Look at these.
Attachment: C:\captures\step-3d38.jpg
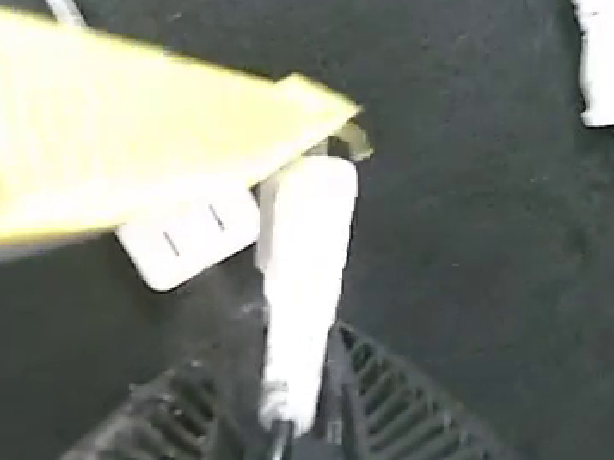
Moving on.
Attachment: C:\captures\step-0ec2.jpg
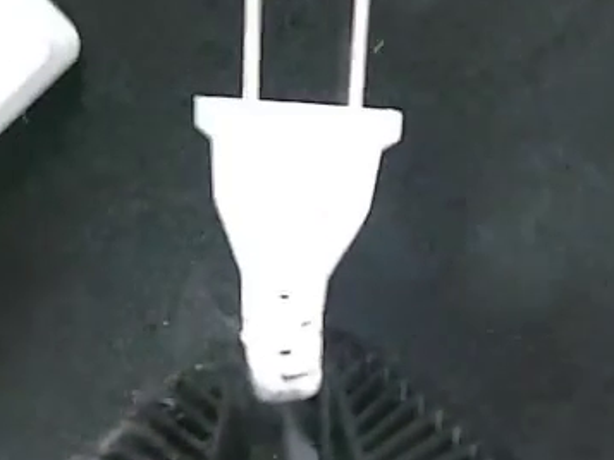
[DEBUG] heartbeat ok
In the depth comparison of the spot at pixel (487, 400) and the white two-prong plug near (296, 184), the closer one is the white two-prong plug near (296, 184).
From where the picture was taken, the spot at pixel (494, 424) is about 0.154 m away.
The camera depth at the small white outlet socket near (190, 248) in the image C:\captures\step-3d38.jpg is 0.179 m.
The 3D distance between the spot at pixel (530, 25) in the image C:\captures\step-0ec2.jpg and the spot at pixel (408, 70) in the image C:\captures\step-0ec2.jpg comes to 0.022 m.
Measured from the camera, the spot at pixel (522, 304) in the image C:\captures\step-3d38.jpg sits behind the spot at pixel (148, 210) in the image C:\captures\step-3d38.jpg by 0.127 m.
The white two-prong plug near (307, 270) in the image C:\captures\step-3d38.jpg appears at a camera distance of 0.106 m.
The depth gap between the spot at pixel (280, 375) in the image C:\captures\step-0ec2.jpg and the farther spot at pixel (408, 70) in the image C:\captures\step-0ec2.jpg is 0.028 m.
